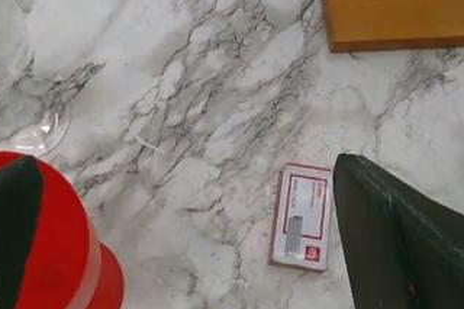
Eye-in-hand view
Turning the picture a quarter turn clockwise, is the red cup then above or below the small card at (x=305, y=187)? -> Above
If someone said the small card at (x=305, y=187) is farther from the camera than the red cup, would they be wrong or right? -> Right
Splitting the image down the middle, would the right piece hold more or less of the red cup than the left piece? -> Less
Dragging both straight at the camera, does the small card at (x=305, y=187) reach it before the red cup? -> No
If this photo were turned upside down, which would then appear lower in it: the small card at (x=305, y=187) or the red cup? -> The small card
